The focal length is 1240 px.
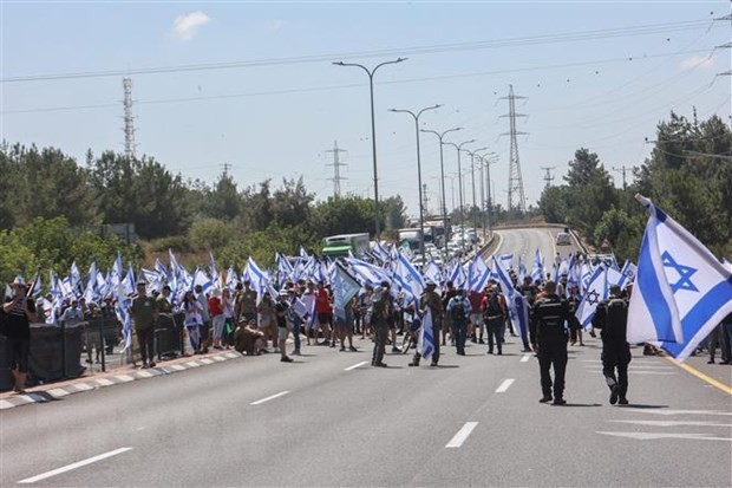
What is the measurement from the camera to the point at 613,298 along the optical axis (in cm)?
1708

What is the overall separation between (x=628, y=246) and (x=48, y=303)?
4383 centimetres

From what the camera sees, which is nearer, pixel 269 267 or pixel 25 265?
pixel 25 265

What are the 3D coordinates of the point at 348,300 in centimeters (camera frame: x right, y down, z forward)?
(-42, 140, 3073)

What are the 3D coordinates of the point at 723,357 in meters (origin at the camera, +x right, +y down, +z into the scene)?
(7.20, 2.28, 25.06)

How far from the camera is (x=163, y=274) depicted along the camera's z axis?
4153 centimetres

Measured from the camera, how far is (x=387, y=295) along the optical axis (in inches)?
998

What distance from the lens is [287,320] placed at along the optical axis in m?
30.5

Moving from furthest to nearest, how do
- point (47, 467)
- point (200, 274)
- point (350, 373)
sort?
point (200, 274) > point (350, 373) > point (47, 467)

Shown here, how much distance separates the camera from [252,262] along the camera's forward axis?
35.5 metres

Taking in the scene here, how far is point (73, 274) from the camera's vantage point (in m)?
40.9

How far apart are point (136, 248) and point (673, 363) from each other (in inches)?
2128

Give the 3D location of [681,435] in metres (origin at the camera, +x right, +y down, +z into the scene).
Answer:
(3.39, 2.05, 13.36)

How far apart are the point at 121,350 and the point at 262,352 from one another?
3.44 meters

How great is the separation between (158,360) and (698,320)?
19326 millimetres

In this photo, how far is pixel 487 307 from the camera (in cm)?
2814

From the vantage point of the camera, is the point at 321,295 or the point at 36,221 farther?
the point at 36,221

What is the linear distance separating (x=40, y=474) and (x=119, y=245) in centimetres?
5594

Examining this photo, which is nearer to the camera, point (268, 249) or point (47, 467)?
point (47, 467)

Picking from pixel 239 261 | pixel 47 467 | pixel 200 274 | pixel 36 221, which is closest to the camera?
pixel 47 467

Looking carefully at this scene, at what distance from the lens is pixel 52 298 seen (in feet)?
117

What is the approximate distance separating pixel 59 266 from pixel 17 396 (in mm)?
38473

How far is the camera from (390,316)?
28984 mm
